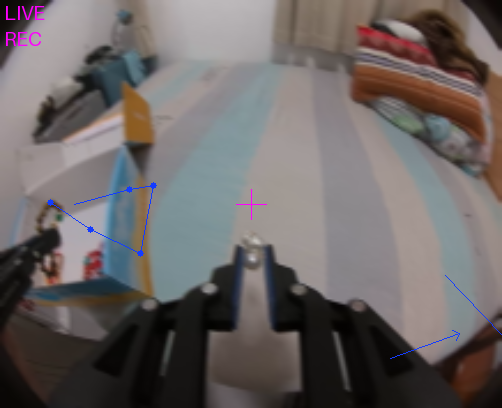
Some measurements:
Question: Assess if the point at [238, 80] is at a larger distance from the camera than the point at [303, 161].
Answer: Yes.

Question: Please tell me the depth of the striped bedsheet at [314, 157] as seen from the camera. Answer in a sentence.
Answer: The scene depth at the striped bedsheet at [314, 157] is 42 cm.

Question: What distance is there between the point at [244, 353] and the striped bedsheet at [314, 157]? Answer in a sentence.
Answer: Between the point at [244, 353] and the striped bedsheet at [314, 157], the distance is 40 cm.

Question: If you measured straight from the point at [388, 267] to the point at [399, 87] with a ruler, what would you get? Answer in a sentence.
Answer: The vector from the point at [388, 267] to the point at [399, 87] has a length of 69 cm.

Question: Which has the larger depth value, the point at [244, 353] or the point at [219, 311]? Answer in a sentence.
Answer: Comparing the point at [219, 311] and the point at [244, 353], the more distant object is the point at [244, 353].

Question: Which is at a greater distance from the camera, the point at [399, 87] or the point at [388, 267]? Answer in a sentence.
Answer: Given the point at [399, 87] and the point at [388, 267], the farther one from the lens is the point at [399, 87].

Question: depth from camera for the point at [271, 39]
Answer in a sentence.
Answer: Relative to the camera, the point at [271, 39] sits at a depth of 81 cm.

